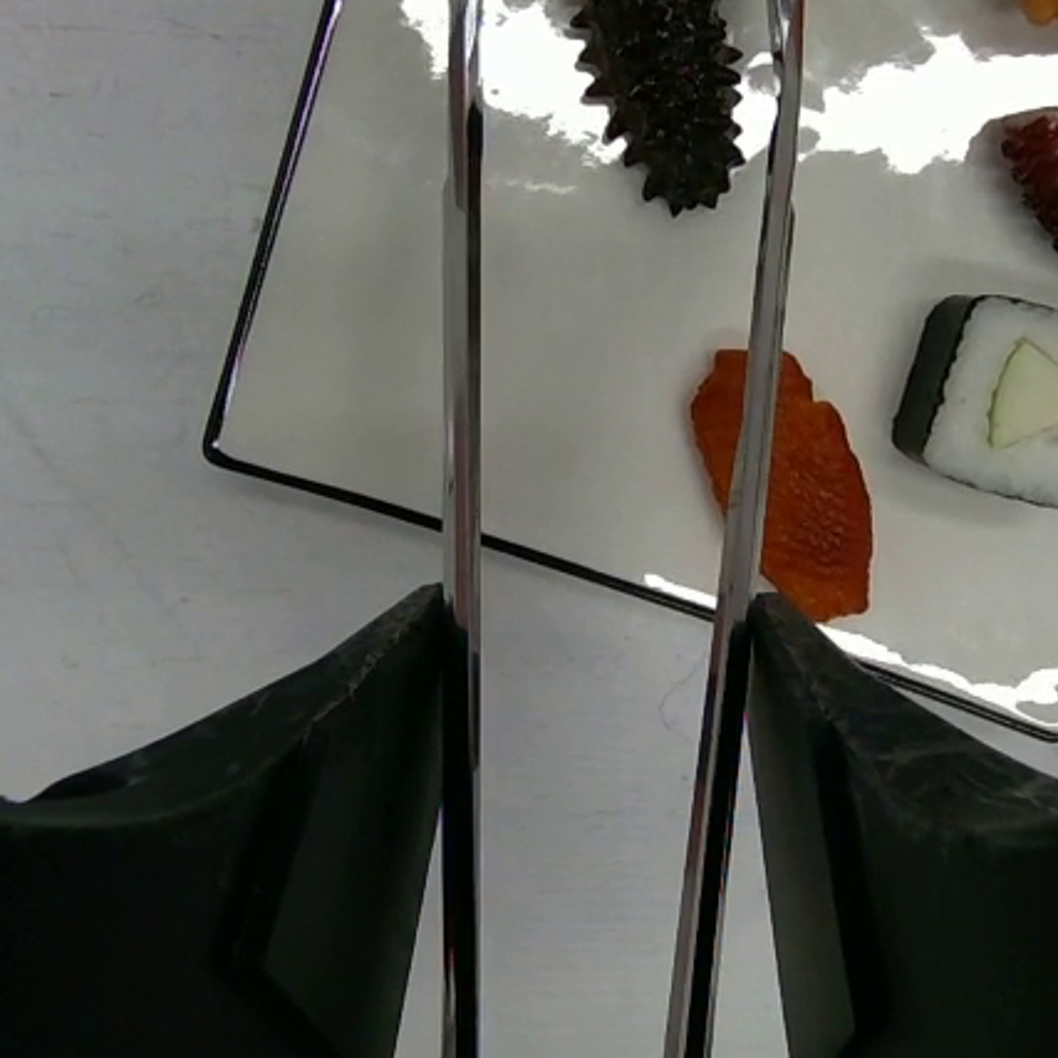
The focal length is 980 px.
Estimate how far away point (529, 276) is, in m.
0.216
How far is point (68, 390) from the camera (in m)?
0.230
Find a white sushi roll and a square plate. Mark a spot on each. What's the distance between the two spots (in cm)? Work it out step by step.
White sushi roll: at (1019, 392), depth ≈ 20.5 cm
Square plate: at (613, 296), depth ≈ 21.8 cm
Offset across the image ≈ 8.9 cm
Depth offset = 21.8 - 20.5 = 1.3 cm
Straight-line distance = √(offset across the image² + depth offset²) = √(8.9² + 1.3²) = 9.0 cm
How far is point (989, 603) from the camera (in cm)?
23.9
